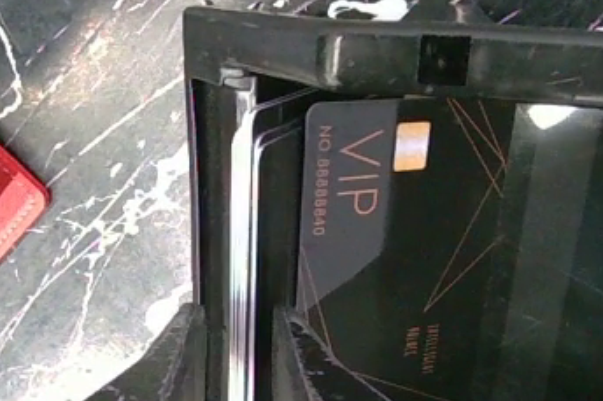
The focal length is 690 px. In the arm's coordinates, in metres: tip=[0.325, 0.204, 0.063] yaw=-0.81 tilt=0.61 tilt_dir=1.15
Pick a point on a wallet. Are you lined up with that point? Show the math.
Wallet: at (14, 196)
Spot straight below the gripper: (240, 324)
Offset right in the image: about -0.086 m
Offset up in the image: about 0.011 m
Image right, in the arm's axes = (cos(yaw), sin(yaw)) = (cos(-0.81), sin(-0.81)) = (0.689, -0.724)
Image up, in the arm's axes = (-sin(yaw), cos(yaw)) = (0.724, 0.689)
Move = offset right * image right + offset up * image up = -0.086 * (0.689, -0.724) + 0.011 * (0.724, 0.689) = (-0.051, 0.070) m
New position = tip + move = (0.325, 0.204) + (-0.051, 0.070) = (0.274, 0.274) m
Distance to move = sqrt((-0.051)^2 + 0.070^2) = 0.087 m
Lined up (within 0.02 m)? 0.087 >= 0.02, so no
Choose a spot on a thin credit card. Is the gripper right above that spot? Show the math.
Thin credit card: at (404, 174)
Spot straight below the gripper: (240, 324)
Offset right in the image: about 0.032 m
Offset up in the image: about 0.033 m
Image right, in the arm's axes = (cos(yaw), sin(yaw)) = (cos(-0.81), sin(-0.81)) = (0.689, -0.724)
Image up, in the arm's axes = (-sin(yaw), cos(yaw)) = (0.724, 0.689)
Move = offset right * image right + offset up * image up = 0.032 * (0.689, -0.724) + 0.033 * (0.724, 0.689) = (0.046, 0.000) m
New position = tip + move = (0.325, 0.204) + (0.046, 0.000) = (0.371, 0.204) m
Distance to move = sqrt(0.046^2 + 0.000^2) = 0.046 m
Lined up (within 0.02 m)? 0.046 >= 0.02, so no
